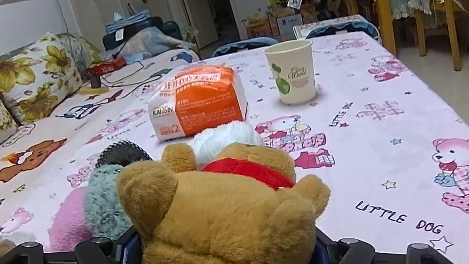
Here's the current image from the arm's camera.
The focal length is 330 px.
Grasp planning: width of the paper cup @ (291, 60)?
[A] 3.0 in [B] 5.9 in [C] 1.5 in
[C]
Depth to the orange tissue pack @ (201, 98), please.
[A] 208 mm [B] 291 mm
[B]
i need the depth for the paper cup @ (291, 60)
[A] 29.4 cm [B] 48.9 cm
[A]
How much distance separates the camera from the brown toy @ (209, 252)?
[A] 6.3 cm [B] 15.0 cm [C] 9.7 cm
[C]
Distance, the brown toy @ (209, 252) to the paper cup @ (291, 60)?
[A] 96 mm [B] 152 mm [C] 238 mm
[C]
